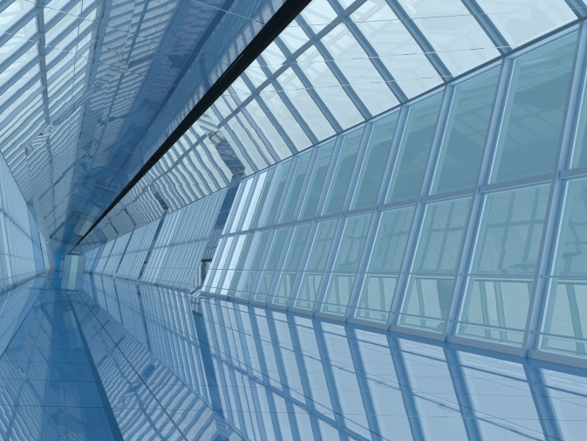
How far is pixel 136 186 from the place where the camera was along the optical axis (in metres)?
27.2

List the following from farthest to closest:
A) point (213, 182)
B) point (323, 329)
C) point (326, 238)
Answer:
point (326, 238), point (213, 182), point (323, 329)

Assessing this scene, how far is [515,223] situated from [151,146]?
26.6m

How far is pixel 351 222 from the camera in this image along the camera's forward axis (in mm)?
35498

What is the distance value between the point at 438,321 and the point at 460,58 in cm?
2499

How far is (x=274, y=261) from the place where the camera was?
125ft

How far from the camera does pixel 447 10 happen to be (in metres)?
8.92

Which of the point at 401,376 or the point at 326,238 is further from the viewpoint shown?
the point at 326,238

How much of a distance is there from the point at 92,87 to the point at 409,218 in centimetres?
2451

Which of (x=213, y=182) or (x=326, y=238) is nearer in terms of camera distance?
(x=213, y=182)

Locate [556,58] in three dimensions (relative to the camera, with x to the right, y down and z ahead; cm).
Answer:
(1603, -980, 4546)

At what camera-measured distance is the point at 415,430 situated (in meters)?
4.41

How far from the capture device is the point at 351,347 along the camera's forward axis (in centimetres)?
947

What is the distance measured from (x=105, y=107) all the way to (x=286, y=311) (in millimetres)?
6891

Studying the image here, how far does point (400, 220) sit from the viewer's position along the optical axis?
118 ft

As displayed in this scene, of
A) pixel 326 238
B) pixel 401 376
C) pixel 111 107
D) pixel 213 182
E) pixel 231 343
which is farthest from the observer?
pixel 326 238

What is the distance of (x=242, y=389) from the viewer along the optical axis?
17.7ft

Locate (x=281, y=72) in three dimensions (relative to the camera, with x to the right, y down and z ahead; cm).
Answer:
(-17, -221, 1114)

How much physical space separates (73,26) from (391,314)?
7.29 metres

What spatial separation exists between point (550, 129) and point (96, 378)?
41869 mm

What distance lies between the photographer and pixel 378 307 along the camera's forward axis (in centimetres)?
3411

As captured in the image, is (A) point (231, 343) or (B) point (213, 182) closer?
(A) point (231, 343)

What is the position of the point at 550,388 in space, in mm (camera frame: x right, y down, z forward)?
(2077, 1280, 6819)
